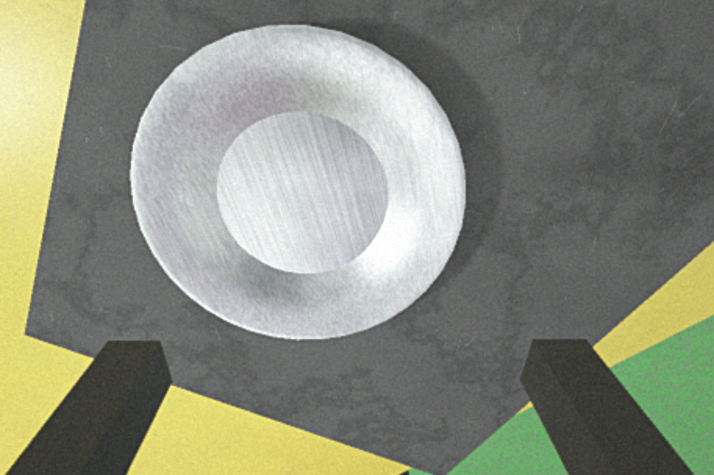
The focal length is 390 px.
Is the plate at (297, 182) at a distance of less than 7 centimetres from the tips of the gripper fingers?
no

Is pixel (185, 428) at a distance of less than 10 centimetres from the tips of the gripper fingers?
no

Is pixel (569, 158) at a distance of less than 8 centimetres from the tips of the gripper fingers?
no

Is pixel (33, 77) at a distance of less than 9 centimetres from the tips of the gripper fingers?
no

